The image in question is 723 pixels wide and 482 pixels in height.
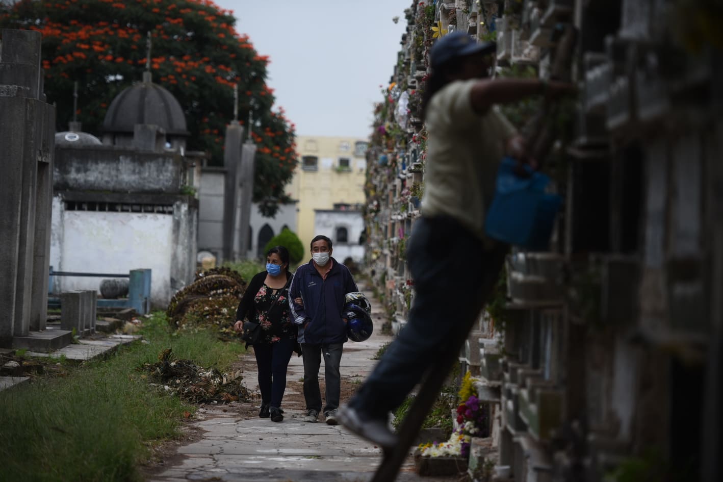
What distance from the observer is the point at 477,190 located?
4566 millimetres

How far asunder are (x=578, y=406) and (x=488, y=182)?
113 centimetres

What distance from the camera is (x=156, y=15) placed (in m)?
38.3

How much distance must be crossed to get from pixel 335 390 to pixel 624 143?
679cm

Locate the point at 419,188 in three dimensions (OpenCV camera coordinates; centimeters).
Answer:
(76, -69, 1271)

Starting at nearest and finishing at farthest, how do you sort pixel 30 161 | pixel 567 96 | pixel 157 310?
pixel 567 96, pixel 30 161, pixel 157 310

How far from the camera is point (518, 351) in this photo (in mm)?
6105

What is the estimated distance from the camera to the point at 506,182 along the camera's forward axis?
432cm

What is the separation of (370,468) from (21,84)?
835 centimetres

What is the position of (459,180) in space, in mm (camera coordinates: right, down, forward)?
(462, -285, 4559)

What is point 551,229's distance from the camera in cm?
457

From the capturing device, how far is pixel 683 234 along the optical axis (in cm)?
324

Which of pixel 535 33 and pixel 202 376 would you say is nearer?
pixel 535 33

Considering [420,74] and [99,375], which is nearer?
[99,375]

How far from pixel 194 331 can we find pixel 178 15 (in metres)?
25.1

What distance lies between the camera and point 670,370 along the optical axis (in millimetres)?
3590

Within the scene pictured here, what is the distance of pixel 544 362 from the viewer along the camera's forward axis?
5293 mm

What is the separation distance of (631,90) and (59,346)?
11629mm

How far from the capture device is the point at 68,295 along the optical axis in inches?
584

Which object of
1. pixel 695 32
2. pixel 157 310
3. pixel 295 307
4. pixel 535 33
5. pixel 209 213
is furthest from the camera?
pixel 209 213

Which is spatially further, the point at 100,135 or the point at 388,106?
the point at 100,135

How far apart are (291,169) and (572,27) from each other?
38.0 m

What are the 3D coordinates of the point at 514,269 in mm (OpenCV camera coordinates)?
(831, 155, 5246)
